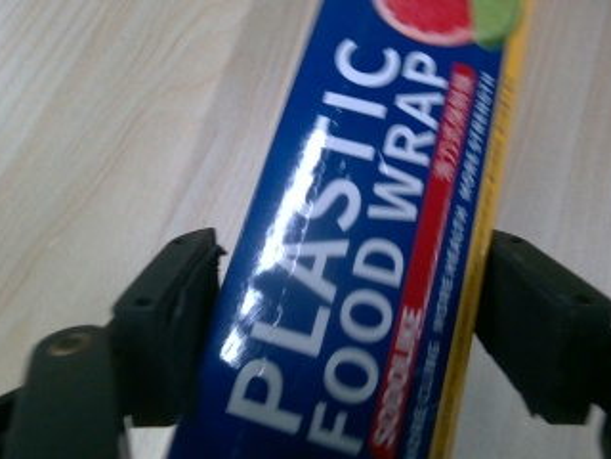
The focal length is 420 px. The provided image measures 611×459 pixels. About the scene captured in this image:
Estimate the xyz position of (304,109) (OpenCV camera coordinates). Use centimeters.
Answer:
(0.0, -2.3, 7.9)

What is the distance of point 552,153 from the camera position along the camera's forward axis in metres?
0.153

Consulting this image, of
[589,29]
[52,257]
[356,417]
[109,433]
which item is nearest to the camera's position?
[109,433]

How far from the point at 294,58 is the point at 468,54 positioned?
8.4 centimetres

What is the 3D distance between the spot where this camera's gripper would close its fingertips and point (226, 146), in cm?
6.2

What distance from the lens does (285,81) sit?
154 mm

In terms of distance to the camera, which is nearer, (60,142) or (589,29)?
(60,142)

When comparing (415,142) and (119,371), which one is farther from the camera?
(415,142)

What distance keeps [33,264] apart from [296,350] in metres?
0.105

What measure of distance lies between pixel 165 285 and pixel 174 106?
0.101 metres

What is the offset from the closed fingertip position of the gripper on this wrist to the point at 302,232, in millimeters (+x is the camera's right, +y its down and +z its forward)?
(-10, -7, -29)

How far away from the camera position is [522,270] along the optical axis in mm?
79

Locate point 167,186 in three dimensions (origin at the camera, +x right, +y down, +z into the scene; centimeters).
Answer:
(-4.8, -1.5, 14.2)

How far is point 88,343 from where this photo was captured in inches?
2.38

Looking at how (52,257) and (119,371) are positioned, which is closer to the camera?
(119,371)

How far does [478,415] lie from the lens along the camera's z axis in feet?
0.428

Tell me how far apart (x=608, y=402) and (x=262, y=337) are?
56 millimetres

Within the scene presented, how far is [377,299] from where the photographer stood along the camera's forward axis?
0.082m

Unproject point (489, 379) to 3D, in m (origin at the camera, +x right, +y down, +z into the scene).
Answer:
(0.059, 0.048, 0.133)

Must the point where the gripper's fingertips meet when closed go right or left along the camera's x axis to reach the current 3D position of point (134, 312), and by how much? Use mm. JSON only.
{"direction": "left", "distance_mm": 34}

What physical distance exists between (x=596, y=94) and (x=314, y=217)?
14.3cm

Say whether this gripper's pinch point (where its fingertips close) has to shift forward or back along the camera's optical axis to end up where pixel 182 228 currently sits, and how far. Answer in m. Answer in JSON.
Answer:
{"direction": "forward", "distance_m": 0.025}

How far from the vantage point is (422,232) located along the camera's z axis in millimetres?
85

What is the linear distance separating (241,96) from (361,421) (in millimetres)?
118

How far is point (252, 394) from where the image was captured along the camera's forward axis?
66mm

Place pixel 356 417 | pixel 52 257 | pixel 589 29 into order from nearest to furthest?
pixel 356 417 < pixel 52 257 < pixel 589 29

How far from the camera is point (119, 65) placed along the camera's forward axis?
0.152m
